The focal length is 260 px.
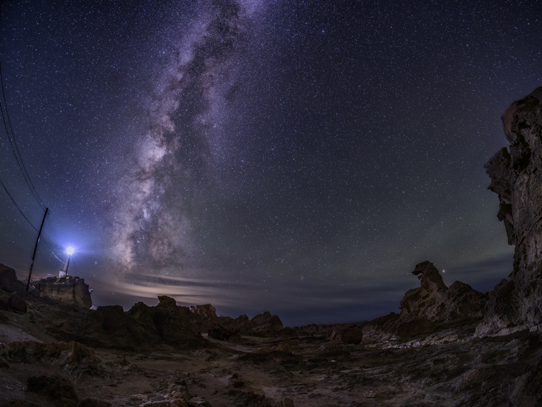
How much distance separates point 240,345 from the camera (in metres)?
30.1

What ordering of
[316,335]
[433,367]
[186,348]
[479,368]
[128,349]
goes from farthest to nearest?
1. [316,335]
2. [186,348]
3. [128,349]
4. [433,367]
5. [479,368]

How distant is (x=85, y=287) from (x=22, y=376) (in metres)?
57.2

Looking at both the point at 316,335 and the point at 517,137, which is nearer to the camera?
the point at 517,137

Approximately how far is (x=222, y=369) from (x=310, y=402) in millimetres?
7769

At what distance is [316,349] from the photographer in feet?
78.4

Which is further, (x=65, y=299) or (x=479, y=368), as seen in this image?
(x=65, y=299)

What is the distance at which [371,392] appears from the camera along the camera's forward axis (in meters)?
9.88

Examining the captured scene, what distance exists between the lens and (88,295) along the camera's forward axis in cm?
5294

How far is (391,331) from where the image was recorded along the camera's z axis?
81.4 ft

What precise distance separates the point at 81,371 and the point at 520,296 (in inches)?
666

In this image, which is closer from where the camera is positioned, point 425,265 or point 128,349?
point 128,349

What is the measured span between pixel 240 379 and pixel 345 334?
14489 mm

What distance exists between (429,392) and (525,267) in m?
6.71

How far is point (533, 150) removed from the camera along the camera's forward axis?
1081 centimetres

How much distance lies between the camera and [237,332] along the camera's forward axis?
116 ft

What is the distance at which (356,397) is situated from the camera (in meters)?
9.73

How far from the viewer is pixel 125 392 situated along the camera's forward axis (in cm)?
894

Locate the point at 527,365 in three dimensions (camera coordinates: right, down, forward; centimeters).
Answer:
(664, 420, 687)

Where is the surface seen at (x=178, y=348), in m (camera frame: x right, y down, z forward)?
(-8.10, 12.58, 22.87)

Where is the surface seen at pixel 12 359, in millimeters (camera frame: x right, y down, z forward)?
(-6961, 4201, 7055)

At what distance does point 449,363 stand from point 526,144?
9656 mm

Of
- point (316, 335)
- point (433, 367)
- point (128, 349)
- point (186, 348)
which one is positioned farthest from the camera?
point (316, 335)
